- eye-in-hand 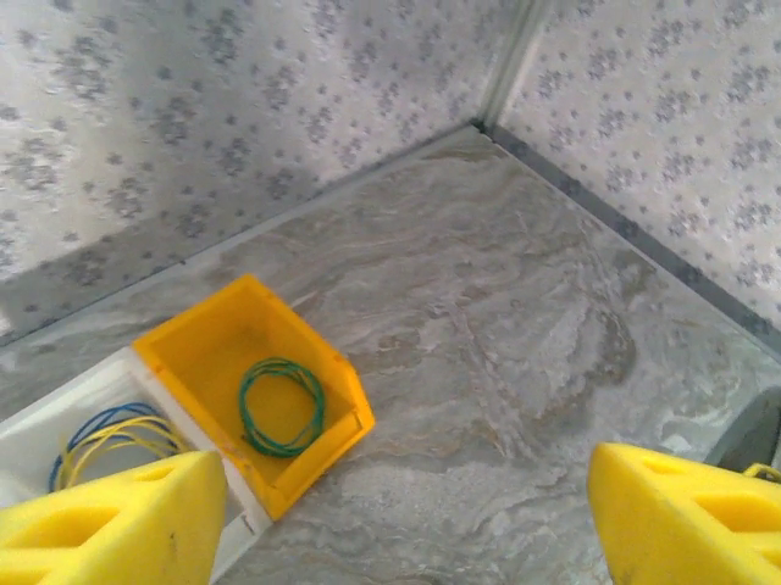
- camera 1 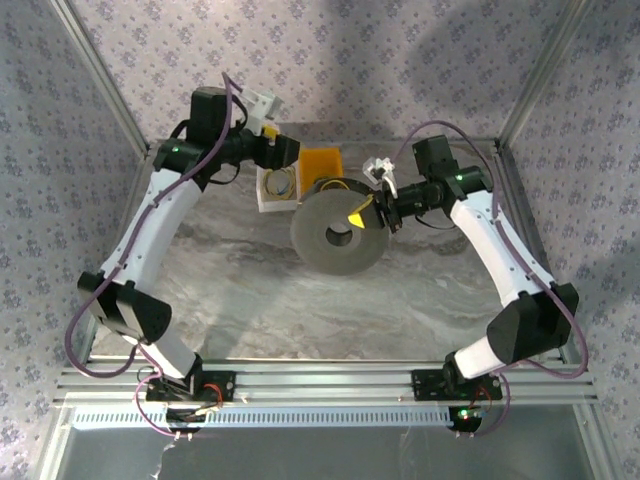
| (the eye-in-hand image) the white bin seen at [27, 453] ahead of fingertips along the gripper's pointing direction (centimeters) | 19.0 |
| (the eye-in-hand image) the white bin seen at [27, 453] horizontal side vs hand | left |
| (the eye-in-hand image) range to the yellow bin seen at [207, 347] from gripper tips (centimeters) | 40.1 |
